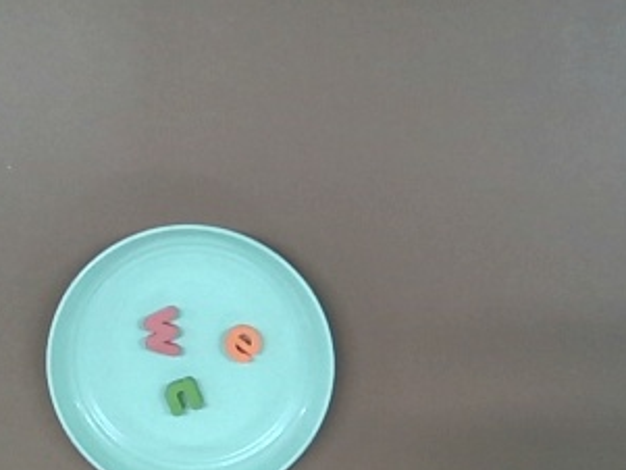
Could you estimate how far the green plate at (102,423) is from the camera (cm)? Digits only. 56.3
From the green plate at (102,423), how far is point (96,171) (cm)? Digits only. 18.0
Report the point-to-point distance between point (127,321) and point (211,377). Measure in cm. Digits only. 7.2
